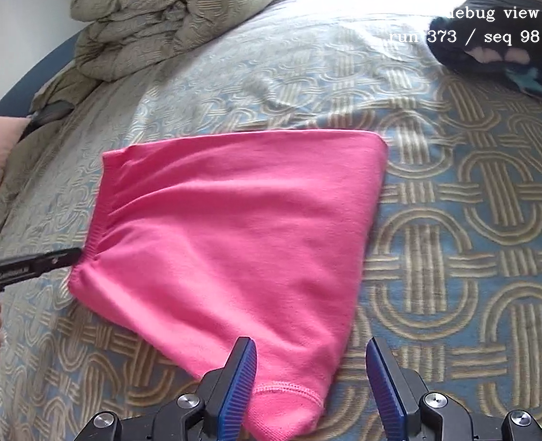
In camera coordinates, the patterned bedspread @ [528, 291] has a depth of 4.6 inches.
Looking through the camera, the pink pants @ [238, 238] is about 7.2 inches away.
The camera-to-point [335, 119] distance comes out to 10.3 inches.
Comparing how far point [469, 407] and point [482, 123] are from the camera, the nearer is point [469, 407].
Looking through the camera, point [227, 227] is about 7.6 inches away.
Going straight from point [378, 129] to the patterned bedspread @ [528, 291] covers 7.0 inches.
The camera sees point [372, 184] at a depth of 7.0 inches.
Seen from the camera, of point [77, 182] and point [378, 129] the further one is point [77, 182].
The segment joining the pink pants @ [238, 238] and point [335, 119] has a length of 6.1 inches.
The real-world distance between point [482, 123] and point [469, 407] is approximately 8.9 inches.
